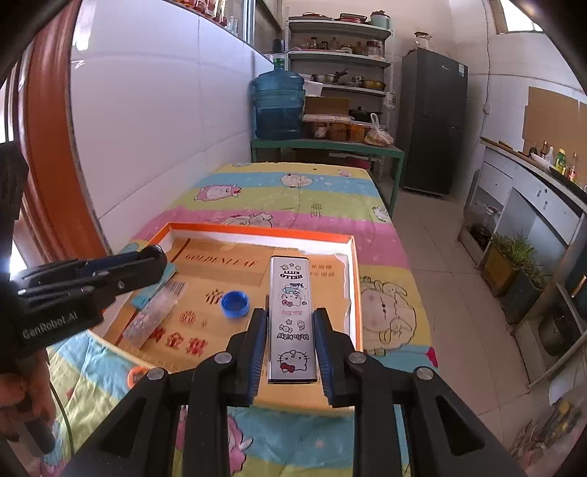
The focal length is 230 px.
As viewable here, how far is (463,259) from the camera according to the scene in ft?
3.75

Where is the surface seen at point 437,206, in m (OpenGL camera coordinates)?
(1.350, 0.459, -1.731)

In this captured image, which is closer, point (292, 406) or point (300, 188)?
point (292, 406)

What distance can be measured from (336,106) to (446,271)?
111.4 cm

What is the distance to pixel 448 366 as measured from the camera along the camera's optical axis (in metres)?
0.64

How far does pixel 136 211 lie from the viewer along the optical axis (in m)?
0.38

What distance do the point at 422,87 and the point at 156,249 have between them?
2259 mm

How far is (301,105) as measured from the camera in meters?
1.00

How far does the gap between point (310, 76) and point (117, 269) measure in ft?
7.51

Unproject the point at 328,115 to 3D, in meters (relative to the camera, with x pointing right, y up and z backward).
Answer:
(0.204, 0.764, -1.033)

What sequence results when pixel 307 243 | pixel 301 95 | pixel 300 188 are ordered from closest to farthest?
pixel 307 243
pixel 300 188
pixel 301 95

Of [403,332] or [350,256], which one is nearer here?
[403,332]

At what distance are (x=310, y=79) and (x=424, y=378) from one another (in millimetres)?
2308

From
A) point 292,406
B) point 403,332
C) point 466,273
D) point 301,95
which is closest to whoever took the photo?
point 292,406

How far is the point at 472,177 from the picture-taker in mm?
1542

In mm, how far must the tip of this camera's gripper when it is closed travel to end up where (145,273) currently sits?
107

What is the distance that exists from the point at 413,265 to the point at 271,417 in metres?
1.18

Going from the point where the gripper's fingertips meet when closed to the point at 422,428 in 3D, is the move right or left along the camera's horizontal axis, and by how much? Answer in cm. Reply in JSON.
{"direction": "right", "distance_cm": 3.8}

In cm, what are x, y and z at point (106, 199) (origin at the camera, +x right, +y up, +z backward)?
(-33.1, 10.3, -29.3)

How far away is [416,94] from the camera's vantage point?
1.36 meters

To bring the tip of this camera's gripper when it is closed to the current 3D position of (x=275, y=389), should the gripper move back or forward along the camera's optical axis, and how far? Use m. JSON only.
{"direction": "forward", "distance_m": 0.047}

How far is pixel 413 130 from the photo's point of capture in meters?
1.58

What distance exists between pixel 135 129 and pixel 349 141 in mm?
1049

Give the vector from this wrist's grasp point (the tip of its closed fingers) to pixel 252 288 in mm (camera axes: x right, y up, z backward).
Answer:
(-48, -2, -142)

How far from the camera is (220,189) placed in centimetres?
53.8

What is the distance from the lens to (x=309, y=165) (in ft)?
2.28
